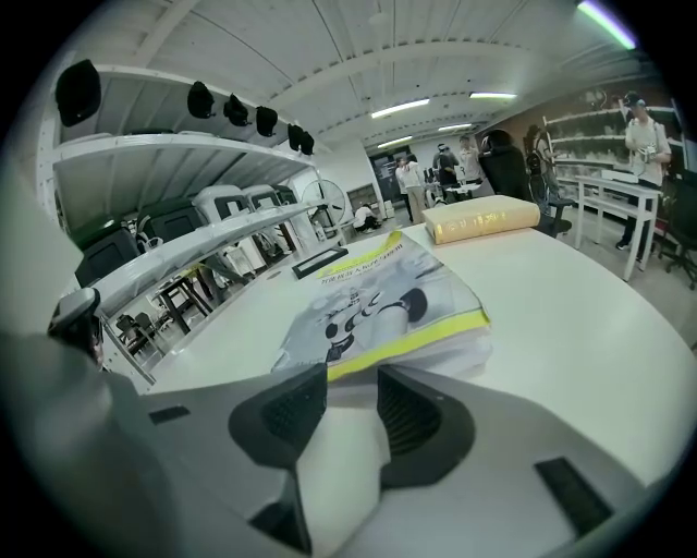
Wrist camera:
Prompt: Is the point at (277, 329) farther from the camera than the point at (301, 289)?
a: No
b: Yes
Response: a

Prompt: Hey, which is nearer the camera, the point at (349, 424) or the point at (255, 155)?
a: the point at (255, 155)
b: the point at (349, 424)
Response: b

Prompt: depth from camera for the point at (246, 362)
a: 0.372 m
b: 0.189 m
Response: b

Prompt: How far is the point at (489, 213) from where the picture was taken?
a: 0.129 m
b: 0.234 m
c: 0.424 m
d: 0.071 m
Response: b

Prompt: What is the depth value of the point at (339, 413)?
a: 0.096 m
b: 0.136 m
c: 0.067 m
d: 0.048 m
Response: a

